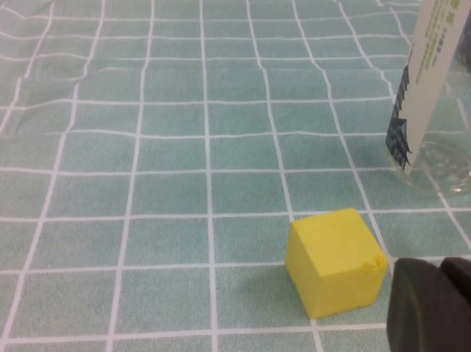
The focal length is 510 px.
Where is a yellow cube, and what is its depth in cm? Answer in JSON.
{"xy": [335, 262], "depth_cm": 22.7}
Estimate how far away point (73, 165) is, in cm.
32.6
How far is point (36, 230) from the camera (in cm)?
28.5
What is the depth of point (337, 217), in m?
0.246
